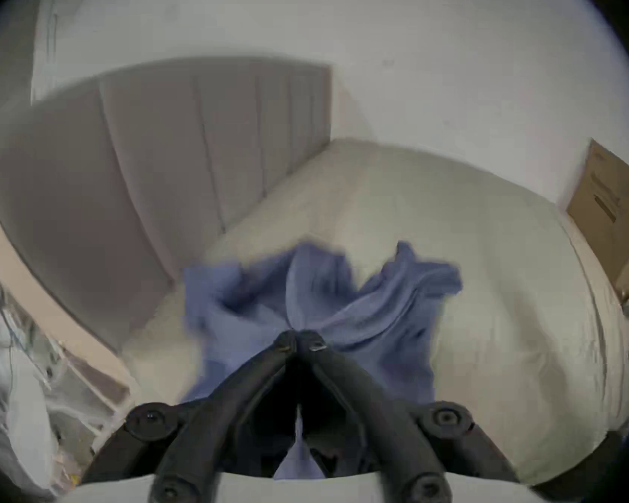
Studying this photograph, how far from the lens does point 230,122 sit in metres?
0.332

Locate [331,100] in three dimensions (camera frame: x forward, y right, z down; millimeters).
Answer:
(850, 92, -714)

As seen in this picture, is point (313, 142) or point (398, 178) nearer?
point (398, 178)

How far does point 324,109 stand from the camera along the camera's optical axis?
78.3 cm

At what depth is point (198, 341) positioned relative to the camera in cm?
25.2

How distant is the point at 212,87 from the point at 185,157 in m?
0.133

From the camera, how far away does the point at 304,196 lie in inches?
21.57

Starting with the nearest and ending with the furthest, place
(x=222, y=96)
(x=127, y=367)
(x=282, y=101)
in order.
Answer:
(x=127, y=367)
(x=222, y=96)
(x=282, y=101)

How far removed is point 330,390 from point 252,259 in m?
0.343

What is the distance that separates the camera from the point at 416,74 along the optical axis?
65.8 centimetres

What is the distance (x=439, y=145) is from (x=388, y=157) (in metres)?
0.321

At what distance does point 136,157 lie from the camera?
194 millimetres

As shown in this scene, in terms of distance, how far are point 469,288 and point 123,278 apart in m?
0.572

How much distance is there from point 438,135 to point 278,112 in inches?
30.92

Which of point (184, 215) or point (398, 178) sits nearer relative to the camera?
point (184, 215)

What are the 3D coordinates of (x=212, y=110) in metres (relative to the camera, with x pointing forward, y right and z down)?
(0.282, -0.170, -0.241)

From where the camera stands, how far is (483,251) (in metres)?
0.400

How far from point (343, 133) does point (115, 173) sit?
1026 mm

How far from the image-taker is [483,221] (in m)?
0.490

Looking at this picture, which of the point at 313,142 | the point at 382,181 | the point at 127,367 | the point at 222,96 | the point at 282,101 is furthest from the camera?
the point at 313,142

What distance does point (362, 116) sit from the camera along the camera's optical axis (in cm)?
88.6

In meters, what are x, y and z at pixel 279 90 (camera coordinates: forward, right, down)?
(0.439, -0.083, -0.413)

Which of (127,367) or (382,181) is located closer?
(127,367)
